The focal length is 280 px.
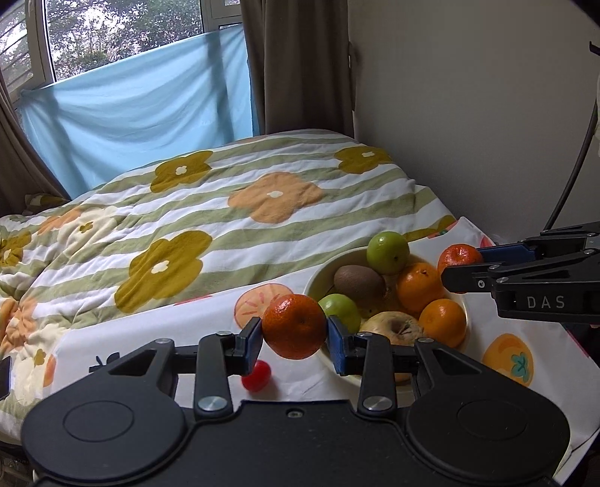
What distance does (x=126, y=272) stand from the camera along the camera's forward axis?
0.678 meters

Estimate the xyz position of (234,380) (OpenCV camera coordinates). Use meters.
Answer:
(-0.066, 0.132, 0.280)

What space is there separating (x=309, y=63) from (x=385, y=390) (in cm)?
149.1

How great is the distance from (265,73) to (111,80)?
2.621ft

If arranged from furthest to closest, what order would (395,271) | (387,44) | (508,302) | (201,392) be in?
(387,44)
(395,271)
(508,302)
(201,392)

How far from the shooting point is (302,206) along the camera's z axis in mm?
818

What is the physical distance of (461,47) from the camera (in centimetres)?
57.9

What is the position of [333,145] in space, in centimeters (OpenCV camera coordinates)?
(16.6, -48.9, 112.2)

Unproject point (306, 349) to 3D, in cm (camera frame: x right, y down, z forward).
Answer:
(0.6, 4.5, 13.7)

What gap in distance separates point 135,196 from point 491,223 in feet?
4.316

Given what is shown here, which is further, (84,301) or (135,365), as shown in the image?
(84,301)

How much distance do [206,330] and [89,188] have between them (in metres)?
1.502

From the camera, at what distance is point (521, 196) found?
624 mm

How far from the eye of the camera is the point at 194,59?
1.081 m

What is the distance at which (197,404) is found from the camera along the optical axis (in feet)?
0.199

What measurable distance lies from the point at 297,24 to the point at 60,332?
4.951 ft

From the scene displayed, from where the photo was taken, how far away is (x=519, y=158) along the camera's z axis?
0.582 m

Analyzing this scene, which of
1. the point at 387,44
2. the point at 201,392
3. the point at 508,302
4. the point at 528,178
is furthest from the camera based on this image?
the point at 387,44

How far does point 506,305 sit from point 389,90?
1231 mm

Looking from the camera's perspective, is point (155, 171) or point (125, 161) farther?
point (125, 161)

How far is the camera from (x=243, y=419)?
0.057m

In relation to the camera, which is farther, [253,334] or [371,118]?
[371,118]

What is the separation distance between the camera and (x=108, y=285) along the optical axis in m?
0.644
